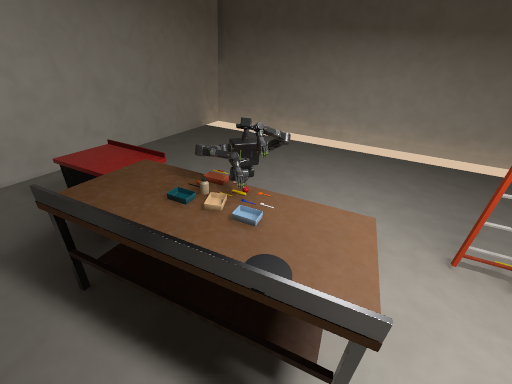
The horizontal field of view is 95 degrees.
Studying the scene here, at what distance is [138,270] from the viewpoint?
6.372 feet

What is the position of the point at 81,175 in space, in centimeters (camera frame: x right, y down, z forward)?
(-187.9, -17.8, 252.3)

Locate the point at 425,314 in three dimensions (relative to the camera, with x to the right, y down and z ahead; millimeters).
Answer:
(1524, 1101, 2107)

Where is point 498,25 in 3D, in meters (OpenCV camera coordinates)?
(5.144, -3.532, 4.971)

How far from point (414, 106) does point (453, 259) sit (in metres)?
4.987

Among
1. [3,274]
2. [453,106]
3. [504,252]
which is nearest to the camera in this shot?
[3,274]

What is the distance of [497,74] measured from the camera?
527.5 centimetres

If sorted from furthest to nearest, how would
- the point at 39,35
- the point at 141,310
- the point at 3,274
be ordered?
the point at 39,35, the point at 3,274, the point at 141,310

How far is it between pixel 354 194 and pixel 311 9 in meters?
5.227

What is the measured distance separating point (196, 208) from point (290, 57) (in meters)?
6.624

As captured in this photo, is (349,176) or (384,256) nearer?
(384,256)

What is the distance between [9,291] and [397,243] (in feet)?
13.284

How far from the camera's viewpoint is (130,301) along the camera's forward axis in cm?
202.4

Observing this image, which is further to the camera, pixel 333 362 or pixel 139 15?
pixel 139 15

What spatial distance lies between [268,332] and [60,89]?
4831 millimetres

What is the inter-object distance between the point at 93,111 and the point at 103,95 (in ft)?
1.246

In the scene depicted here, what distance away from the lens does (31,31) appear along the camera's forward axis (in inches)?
133.32

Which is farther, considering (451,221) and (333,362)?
(451,221)

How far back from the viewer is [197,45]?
21.674ft

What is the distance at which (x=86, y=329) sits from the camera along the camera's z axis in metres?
1.794

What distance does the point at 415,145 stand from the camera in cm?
645.9

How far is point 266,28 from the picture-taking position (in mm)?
6714

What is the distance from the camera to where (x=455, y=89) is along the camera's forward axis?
565.8 cm
